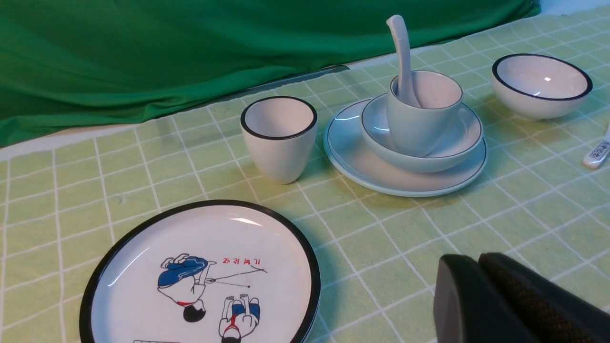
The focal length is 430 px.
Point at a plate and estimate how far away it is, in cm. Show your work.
Location: (206, 277)
Edge pixels: (94, 271), (319, 271)
Size in pixels = 319 − 94 = 225 px
Real size ≈ 18.7 cm
Depth = focal length × real size ÷ size in pixels = 430 × 18.7 ÷ 225 = 35.7 cm
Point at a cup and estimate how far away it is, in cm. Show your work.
Location: (278, 117)
Edge pixels: (279, 96), (279, 183)
Size in pixels = 183 − 96 = 87 px
Real size ≈ 9.1 cm
Depth = focal length × real size ÷ size in pixels = 430 × 9.1 ÷ 87 = 45.0 cm
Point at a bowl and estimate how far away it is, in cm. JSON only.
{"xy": [543, 86], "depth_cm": 55.1}
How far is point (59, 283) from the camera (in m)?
0.377
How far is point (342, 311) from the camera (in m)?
0.353
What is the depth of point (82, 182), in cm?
47.3
